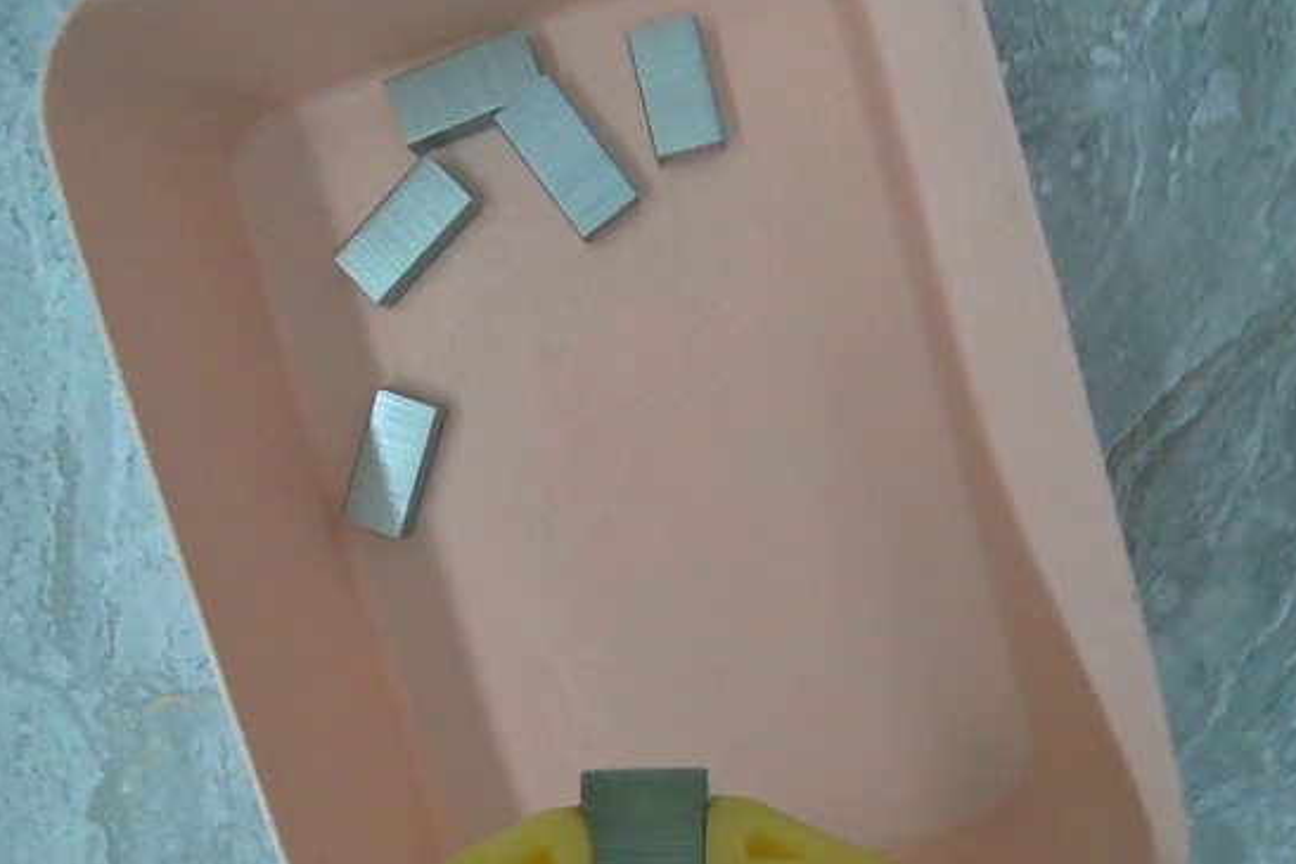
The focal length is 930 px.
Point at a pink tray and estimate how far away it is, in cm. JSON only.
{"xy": [768, 517], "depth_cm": 17.2}
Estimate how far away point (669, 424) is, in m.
0.172
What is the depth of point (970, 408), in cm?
16.1
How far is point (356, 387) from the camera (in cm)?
17.4
